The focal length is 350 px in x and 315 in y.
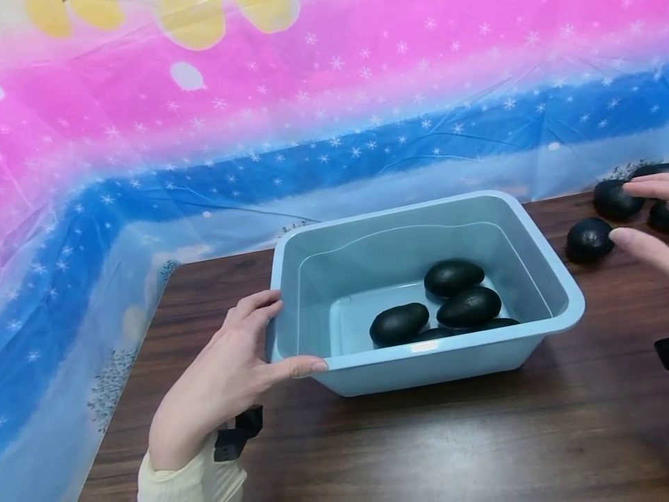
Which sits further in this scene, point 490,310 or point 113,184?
point 113,184

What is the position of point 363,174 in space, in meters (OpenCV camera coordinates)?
(0.052, -0.152, 0.619)

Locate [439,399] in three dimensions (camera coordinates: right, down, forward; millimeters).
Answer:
(139, 218, 449)

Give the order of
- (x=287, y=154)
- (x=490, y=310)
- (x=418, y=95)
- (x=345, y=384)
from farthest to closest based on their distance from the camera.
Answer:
(x=287, y=154)
(x=418, y=95)
(x=490, y=310)
(x=345, y=384)

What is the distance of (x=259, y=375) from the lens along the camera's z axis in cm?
30.3

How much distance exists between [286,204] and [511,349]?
45.9cm

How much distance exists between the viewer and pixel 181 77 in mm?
489

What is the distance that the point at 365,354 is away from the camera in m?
0.33

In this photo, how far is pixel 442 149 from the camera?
0.59 meters

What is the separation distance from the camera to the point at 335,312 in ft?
1.89

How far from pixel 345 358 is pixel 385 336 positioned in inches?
6.26

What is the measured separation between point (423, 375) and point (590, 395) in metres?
0.21

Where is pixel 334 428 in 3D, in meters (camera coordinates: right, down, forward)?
(0.000, 0.258, 0.457)

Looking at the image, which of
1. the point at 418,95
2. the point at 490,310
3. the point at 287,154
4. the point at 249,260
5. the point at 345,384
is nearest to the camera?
the point at 345,384

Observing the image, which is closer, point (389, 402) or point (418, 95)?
point (389, 402)

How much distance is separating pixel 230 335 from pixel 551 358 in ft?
1.34

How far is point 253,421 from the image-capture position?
1.123 feet

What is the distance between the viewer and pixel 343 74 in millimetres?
497

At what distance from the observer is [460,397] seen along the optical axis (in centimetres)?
44.5

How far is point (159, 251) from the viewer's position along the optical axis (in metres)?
0.75

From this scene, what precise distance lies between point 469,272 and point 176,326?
0.52 metres

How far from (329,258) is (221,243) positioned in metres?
0.26
